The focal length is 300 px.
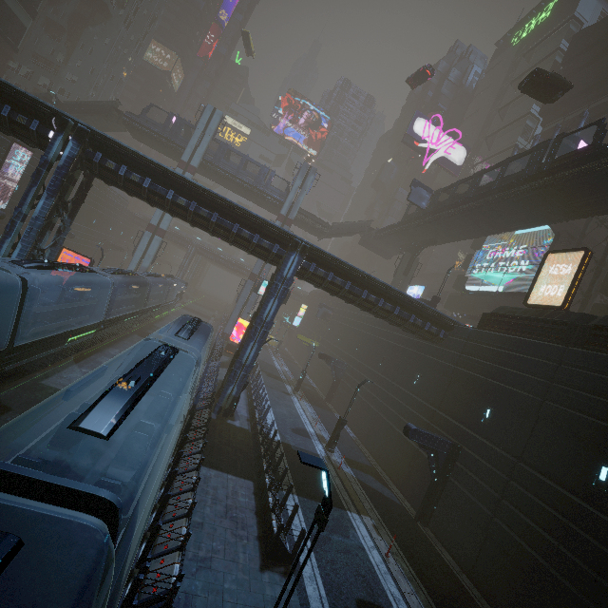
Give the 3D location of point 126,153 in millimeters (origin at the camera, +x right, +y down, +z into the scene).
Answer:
(-10390, -8830, 17828)

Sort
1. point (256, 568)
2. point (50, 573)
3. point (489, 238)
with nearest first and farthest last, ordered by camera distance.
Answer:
point (50, 573), point (256, 568), point (489, 238)

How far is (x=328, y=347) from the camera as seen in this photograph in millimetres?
42688

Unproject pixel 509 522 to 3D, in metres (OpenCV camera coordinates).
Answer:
(9.23, 9.83, 13.64)

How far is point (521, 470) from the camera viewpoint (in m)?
14.1

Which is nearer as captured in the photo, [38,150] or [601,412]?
[601,412]

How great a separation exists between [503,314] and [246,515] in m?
18.2

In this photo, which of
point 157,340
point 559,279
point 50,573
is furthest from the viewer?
point 559,279

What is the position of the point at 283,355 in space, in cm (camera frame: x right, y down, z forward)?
(-353, 895, 5253)

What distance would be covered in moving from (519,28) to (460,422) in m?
88.5

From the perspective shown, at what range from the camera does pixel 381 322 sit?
105 feet

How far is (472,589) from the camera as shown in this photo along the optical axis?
13.6 meters

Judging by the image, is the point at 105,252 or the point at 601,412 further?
the point at 105,252

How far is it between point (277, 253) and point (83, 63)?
6580 cm

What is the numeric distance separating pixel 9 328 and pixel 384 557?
17313 mm

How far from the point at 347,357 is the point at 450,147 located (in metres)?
50.5

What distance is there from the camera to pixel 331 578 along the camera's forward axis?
10.6 metres

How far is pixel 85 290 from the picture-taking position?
51.4 ft

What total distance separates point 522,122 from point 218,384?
62.9 metres

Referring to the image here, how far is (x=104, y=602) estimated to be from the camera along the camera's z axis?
16.9 feet

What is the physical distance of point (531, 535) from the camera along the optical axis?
12.7 metres

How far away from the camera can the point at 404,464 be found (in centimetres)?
2103

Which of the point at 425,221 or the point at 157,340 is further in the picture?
the point at 425,221
